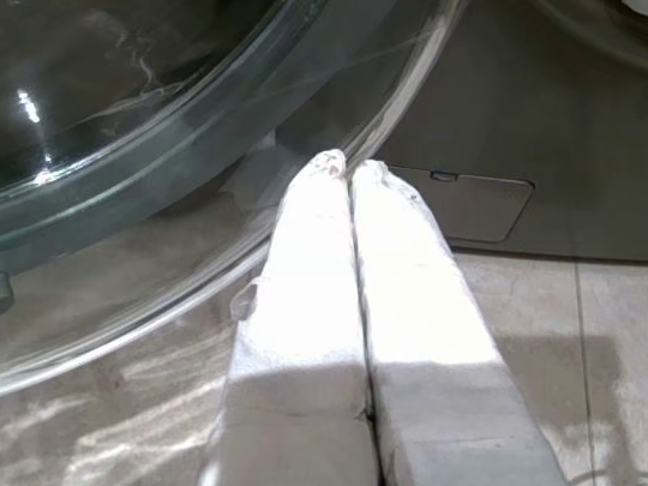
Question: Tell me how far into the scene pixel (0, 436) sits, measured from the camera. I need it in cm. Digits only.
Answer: 69.7

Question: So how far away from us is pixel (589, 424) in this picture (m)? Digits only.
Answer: 0.744

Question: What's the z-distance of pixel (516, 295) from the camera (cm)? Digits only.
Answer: 80.6

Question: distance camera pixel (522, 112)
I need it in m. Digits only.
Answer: 0.614

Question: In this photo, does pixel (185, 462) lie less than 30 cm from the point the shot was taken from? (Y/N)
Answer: N

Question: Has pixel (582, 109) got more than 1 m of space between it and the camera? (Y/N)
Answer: N

